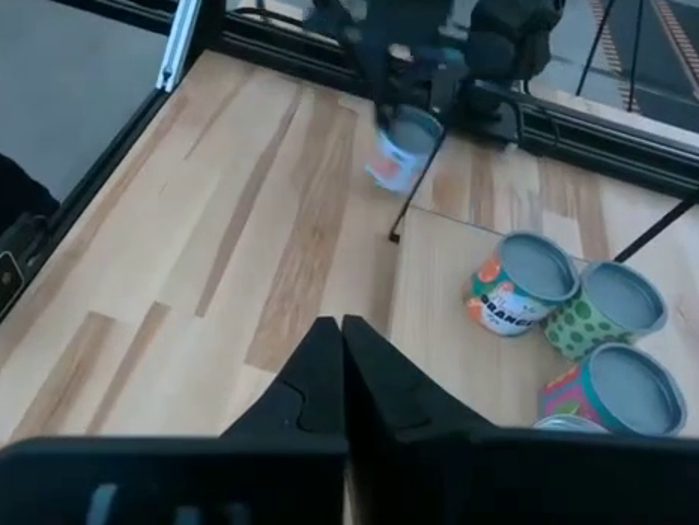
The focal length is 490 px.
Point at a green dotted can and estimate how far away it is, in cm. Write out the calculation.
Location: (617, 312)
Opposite edges: (575, 358), (641, 276)
Apparent span = √((641 − 575)² + (358 − 276)²) = 105 px
True span ≈ 8.1 cm
Depth = focal length × true span / apparent span = 490 × 8.1 / 105 = 37.8 cm
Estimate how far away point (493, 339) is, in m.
0.391
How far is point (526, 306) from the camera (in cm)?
35.9
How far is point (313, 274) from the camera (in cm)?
45.5
